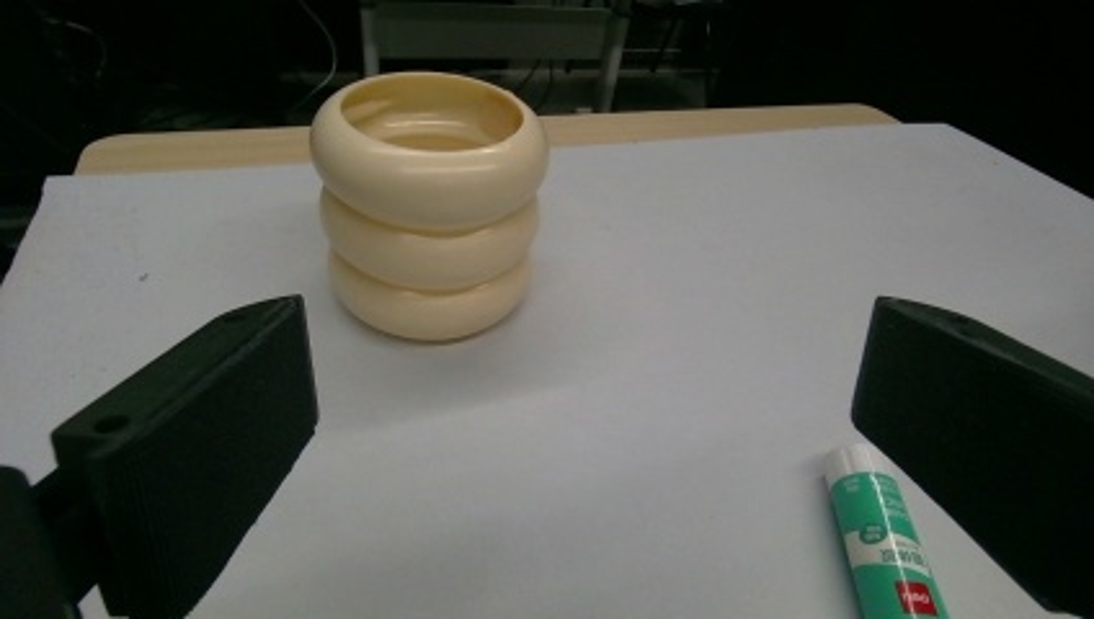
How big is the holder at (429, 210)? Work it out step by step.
Physical size ~ 13.0 cm
Edge pixels: (429, 73), (429, 341)
Size in the image = 341 - 73 = 268 px
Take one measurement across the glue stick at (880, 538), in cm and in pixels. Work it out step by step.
Physical size ~ 2.7 cm
Edge pixels: (844, 552), (912, 526)
Size in the image = sqrt((912 - 844)**2 + (552 - 526)**2) = 73 px
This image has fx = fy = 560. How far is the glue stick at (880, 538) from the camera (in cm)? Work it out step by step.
Distance from the camera = focal length * physical size / size in the image = 560 * 2.7 / 73 = 20.7 cm
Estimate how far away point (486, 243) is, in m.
0.240
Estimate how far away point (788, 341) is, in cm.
31.1
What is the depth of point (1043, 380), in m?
0.066
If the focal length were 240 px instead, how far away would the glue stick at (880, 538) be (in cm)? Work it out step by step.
Distance from the camera = focal length * physical size / size in the image = 240 * 2.7 / 73 = 8.9 cm
